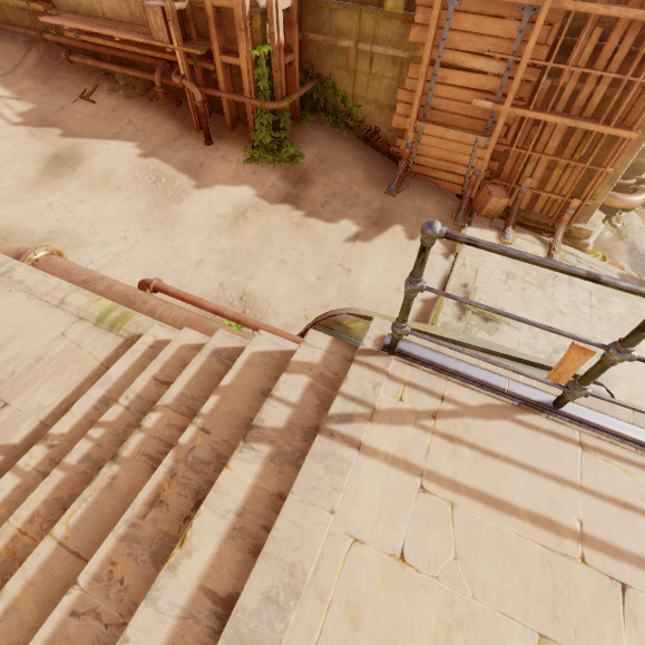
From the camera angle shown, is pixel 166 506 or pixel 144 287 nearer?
pixel 166 506

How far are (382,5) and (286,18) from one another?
2.19 m

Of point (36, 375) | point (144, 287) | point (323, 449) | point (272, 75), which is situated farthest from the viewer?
point (272, 75)

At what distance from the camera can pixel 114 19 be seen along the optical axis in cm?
864

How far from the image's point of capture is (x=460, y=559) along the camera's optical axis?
5.60 ft

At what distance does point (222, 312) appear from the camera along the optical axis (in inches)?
213

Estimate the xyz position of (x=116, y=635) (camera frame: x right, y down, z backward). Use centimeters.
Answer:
(-102, 155, -188)

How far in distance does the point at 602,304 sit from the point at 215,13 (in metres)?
10.7

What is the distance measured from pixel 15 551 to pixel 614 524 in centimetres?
363

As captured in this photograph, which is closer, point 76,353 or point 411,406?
point 411,406

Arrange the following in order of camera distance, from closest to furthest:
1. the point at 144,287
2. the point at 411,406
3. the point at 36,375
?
the point at 411,406 < the point at 36,375 < the point at 144,287

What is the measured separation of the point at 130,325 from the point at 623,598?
454 centimetres

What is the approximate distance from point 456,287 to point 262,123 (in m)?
6.11

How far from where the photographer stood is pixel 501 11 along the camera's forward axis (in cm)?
679

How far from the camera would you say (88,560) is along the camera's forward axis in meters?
2.27

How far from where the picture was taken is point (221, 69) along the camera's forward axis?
8074 millimetres

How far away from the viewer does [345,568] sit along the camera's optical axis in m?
1.68

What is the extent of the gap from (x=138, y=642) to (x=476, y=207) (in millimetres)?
9995

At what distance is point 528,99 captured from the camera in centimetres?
765

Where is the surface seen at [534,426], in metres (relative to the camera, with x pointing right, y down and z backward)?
(1.27, 0.62, -2.12)

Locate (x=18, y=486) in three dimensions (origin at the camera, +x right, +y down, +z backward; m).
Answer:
(-2.40, 1.29, -2.95)

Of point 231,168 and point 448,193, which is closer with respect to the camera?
point 231,168

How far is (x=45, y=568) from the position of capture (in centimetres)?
225
